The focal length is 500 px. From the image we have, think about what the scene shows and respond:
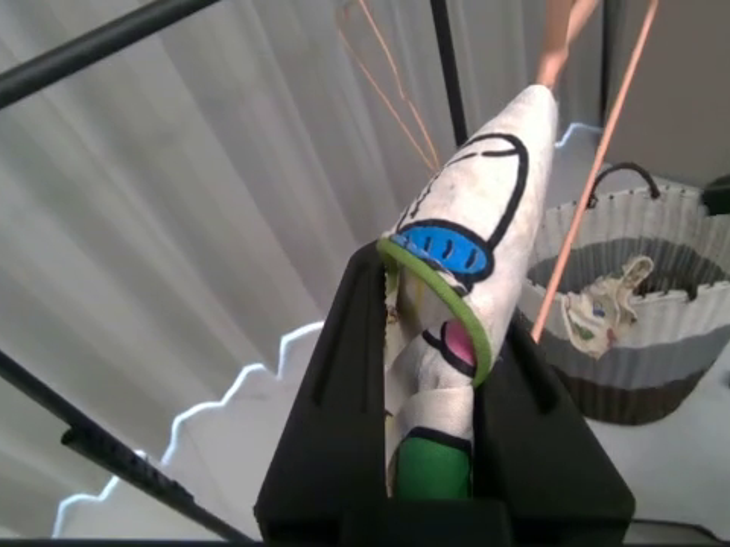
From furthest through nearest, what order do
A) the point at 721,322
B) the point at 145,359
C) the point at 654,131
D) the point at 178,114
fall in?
the point at 654,131 → the point at 145,359 → the point at 178,114 → the point at 721,322

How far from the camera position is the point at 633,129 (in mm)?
1720

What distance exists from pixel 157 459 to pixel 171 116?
98.3cm

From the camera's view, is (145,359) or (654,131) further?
(654,131)

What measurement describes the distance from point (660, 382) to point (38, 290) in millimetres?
1357

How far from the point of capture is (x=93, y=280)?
1.162 meters

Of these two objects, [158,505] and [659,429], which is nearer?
[659,429]

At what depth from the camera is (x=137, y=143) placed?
1080 millimetres

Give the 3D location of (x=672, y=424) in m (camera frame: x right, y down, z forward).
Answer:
(0.716, 0.352, 1.127)

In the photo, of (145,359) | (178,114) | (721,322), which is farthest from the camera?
(145,359)

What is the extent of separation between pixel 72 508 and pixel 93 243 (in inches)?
32.76

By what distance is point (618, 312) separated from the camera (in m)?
0.805

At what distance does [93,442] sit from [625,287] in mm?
820

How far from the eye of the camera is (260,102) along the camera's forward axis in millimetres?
1194

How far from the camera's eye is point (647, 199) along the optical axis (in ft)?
3.472

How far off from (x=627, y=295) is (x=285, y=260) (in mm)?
937

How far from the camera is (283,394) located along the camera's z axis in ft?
4.948

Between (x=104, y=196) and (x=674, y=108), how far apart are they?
168.2 cm

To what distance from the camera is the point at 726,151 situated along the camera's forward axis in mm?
1513

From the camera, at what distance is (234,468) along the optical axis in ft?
4.534

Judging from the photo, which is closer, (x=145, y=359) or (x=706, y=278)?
(x=706, y=278)

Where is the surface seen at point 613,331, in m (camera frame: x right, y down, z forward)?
(0.426, 0.100, 0.836)

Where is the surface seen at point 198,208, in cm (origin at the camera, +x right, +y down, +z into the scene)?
(-41.4, -16.1, 123.6)
